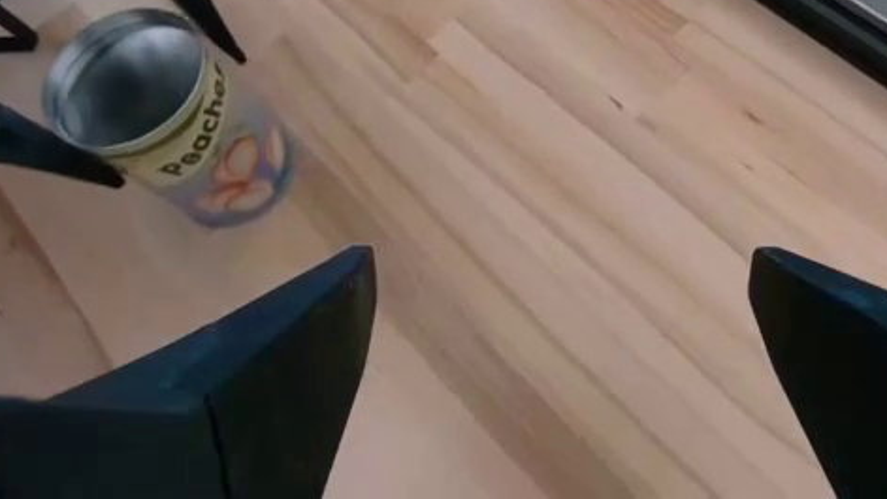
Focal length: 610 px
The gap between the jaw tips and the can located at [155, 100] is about 21 cm.
